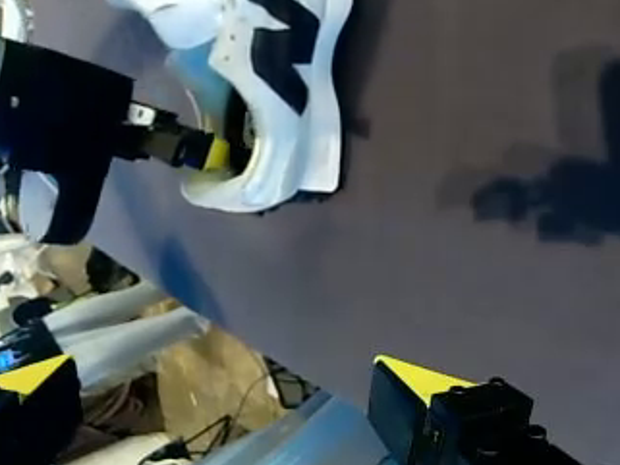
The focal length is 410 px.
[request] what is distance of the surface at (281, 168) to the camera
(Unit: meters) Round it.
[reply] 0.29 meters
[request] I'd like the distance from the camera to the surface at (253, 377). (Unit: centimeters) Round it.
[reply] 192 centimeters
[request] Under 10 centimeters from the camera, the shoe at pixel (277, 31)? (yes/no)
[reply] No
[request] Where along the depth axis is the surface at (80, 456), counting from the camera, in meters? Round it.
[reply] 2.44 meters
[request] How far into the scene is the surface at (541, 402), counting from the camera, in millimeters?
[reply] 287 millimeters
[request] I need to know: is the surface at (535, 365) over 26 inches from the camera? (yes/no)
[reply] No
